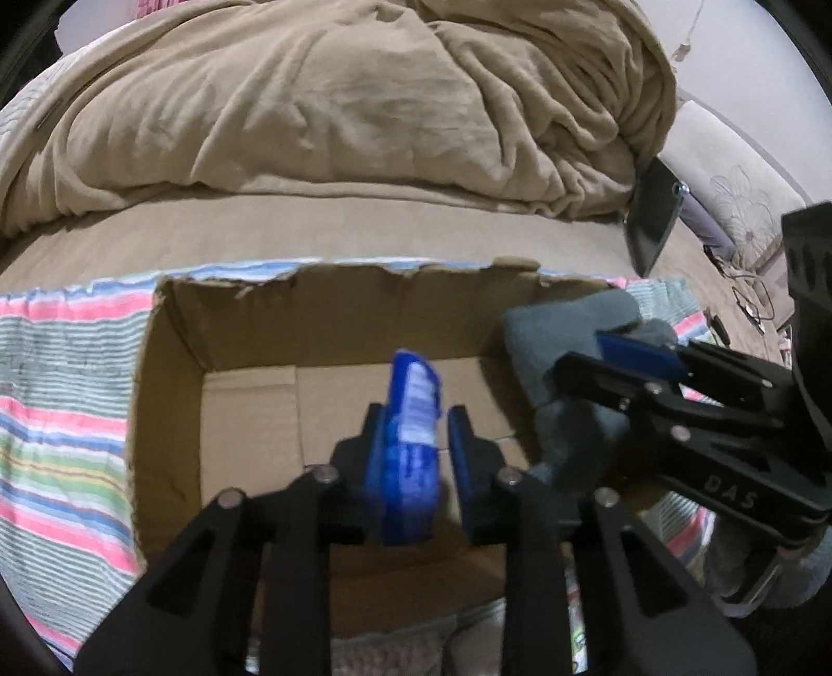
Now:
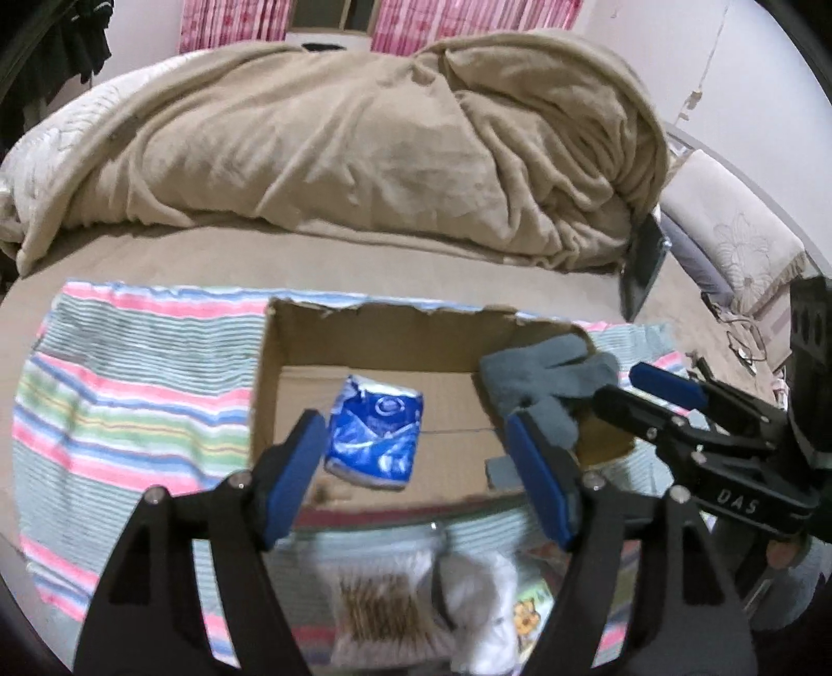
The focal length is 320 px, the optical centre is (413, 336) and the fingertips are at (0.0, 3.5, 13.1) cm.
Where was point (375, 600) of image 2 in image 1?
out of view
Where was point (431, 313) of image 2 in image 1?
[410, 275]
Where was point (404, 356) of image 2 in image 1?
[377, 342]
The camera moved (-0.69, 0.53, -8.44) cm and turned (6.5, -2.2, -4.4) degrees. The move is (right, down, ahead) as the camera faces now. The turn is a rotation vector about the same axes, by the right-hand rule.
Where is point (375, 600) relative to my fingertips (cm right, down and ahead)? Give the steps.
Match in image 1: out of view, so can't triangulate
Depth by eye ~ 12.3 cm
Right of the camera ~ -2.0 cm
Down from the camera ~ 13.7 cm
From the fingertips = (right, down, depth) - fingertips = (-2.0, 13.7, 12.3) - (0.0, 3.5, 13.1) = (-2.0, 10.2, -0.8) cm
Between the fingers? no
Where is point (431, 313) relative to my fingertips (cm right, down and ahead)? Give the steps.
Match in image 1: (410, 275)
Lens distortion: small
With the camera's turn undone = (410, 275) rotated by (-6.5, 2.2, 4.4) degrees = (425, 312)
Parallax in x = 425 - 431 = -6 px, too small to triangulate
Depth by eye ~ 21.7 cm
Right of the camera = (x - centre x) * depth / focal length = (431 - 413) * 21.7 / 320 = 1.2 cm
Down from the camera = (y - centre y) * depth / focal length = (313 - 336) * 21.7 / 320 = -1.6 cm
From the fingertips = (right, down, depth) - fingertips = (1.2, -1.6, 21.7) - (0.0, 3.5, 13.1) = (1.2, -5.1, 8.6) cm
Between the fingers? no
